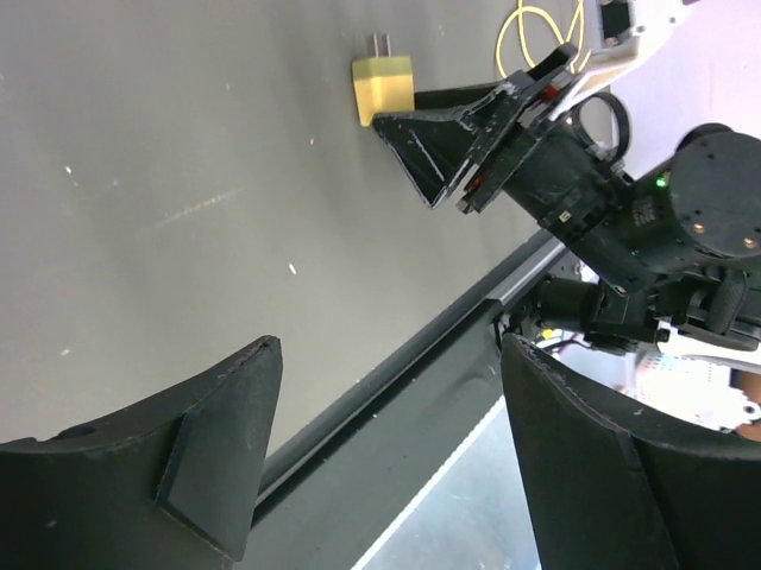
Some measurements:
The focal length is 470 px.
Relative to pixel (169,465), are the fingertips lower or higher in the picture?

Higher.

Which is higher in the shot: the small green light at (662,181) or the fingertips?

The small green light at (662,181).

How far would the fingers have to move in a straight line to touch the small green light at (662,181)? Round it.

About 16cm.

